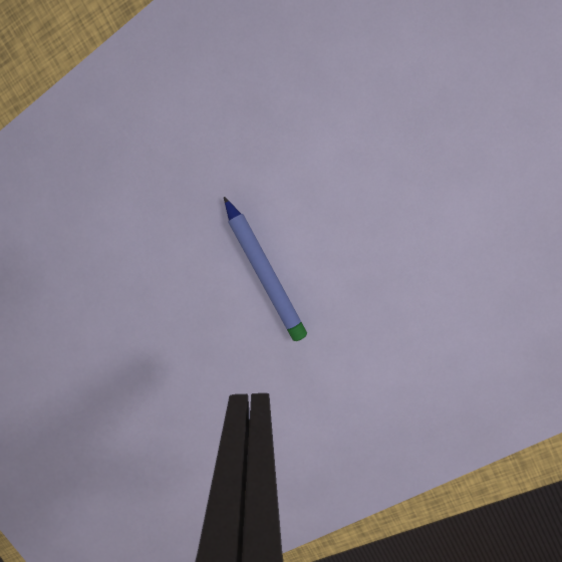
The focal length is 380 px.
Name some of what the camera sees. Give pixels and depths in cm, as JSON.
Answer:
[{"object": "pen", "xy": [265, 272], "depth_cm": 20.1}]

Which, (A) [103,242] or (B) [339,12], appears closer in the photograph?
(B) [339,12]

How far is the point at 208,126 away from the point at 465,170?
13.1cm

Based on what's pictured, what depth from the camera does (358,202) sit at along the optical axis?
197 mm

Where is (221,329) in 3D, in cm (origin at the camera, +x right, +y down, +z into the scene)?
(-3.4, 2.8, 22.0)

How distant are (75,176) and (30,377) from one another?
13.0 cm

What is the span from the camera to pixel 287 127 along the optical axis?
19.4 centimetres

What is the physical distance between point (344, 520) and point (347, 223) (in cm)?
18.2

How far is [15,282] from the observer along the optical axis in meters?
0.228

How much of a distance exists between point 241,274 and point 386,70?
0.124 meters

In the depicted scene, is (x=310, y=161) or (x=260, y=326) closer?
(x=310, y=161)

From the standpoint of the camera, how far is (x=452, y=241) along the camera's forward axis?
196mm

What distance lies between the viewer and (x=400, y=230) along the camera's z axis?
19.8 cm

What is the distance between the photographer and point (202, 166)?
20.2 cm

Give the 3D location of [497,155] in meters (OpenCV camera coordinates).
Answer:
(0.105, -0.061, 0.186)

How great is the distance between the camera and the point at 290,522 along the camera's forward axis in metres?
0.243

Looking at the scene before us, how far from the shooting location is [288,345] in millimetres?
218
